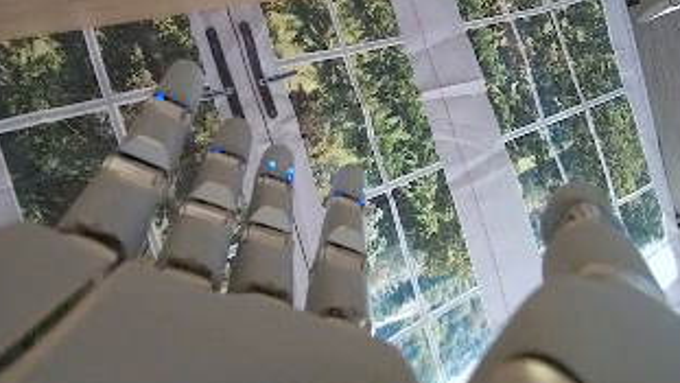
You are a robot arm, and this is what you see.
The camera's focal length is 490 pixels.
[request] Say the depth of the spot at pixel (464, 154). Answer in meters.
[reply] 0.812 m
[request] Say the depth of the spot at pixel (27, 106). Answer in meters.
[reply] 0.514 m
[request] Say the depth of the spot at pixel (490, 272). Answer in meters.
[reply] 0.814 m
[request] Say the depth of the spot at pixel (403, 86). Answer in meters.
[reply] 0.763 m
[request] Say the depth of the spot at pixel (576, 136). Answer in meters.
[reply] 0.960 m
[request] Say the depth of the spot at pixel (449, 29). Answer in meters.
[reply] 0.827 m
